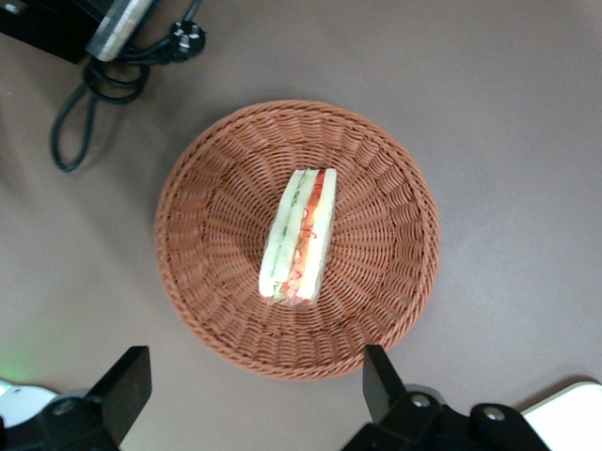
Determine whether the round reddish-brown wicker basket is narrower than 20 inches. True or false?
True
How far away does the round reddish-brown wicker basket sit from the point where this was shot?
16.2 inches
